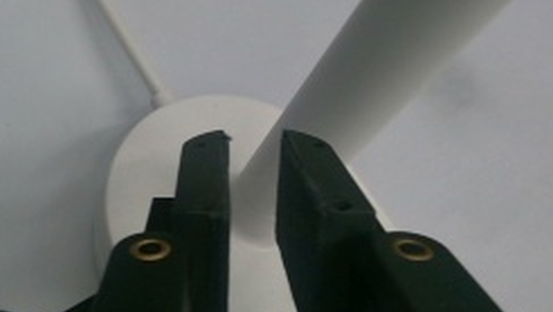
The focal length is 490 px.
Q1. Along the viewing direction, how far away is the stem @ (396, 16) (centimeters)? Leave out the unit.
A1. 9.5

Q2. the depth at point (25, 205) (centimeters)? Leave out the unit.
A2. 16.3

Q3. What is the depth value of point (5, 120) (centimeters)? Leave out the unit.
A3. 17.6

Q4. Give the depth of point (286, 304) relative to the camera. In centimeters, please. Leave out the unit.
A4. 15.2

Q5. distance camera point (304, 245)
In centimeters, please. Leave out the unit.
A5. 8.5

